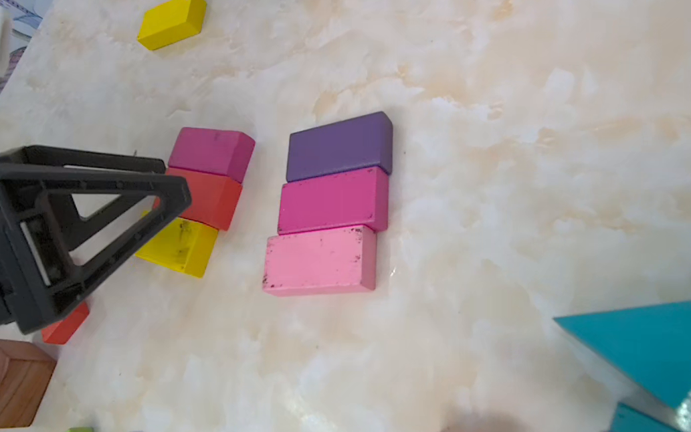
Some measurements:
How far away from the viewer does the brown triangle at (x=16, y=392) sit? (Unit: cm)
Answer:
31.4 centimetres
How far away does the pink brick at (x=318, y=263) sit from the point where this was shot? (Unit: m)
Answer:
0.228 metres
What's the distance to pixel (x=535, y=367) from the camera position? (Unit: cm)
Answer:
17.8 centimetres
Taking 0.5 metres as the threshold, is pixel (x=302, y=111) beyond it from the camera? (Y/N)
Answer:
N
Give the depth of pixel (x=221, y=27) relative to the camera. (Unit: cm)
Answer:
36.4 centimetres
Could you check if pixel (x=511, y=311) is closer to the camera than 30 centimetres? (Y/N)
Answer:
Y
